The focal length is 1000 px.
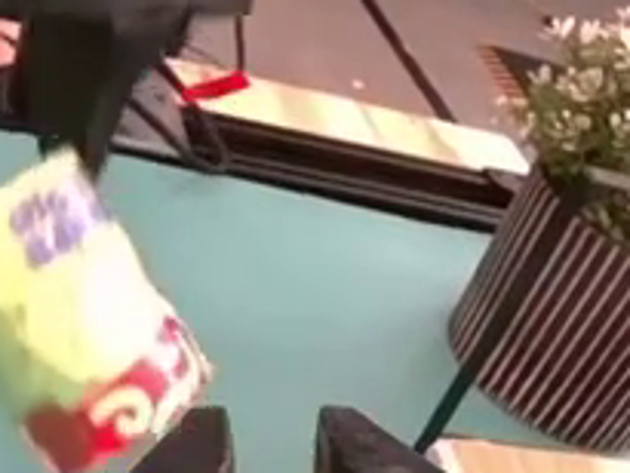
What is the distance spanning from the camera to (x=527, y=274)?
507mm

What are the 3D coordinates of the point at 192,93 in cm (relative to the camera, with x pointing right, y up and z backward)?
(-8.4, 9.5, -67.4)

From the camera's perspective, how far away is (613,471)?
18.04 inches

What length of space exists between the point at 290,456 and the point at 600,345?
0.17 m

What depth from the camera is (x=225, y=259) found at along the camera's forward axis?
56.0 centimetres

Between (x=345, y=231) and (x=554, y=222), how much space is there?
0.536 ft

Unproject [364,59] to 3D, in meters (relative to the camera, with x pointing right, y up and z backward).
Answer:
(0.136, 0.522, -3.062)

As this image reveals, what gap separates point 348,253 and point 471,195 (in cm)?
13.6

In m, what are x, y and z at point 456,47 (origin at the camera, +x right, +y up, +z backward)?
(0.447, 0.610, -3.380)

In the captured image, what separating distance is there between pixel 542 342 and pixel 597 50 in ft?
0.47

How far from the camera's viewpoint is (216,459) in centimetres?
8.9

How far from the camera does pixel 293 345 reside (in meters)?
0.52

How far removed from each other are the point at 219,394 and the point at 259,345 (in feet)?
0.16

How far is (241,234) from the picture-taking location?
0.59 m

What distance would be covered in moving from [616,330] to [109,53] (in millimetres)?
302

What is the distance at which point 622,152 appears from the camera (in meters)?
0.48

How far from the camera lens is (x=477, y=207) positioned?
27.64 inches

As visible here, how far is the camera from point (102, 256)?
0.28m
